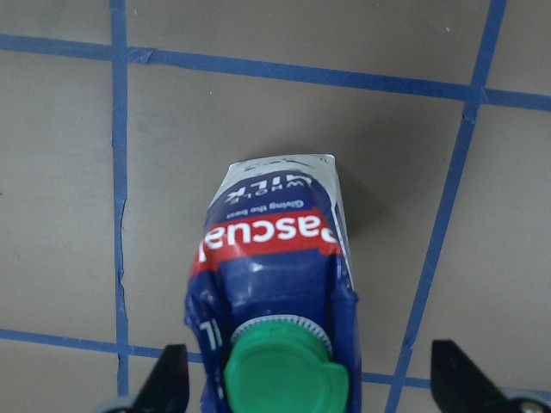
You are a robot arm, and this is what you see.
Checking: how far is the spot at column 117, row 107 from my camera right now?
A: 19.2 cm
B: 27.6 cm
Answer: B
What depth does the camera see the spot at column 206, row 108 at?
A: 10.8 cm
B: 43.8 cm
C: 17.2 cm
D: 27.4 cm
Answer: D
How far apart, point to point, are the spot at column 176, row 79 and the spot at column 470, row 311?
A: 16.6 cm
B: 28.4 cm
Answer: B
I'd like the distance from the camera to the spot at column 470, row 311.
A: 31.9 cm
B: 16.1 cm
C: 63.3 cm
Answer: A
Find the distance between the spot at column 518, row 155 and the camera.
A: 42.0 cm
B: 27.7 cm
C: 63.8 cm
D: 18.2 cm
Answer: B
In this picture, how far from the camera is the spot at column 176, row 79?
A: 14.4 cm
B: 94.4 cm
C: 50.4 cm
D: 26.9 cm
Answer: D
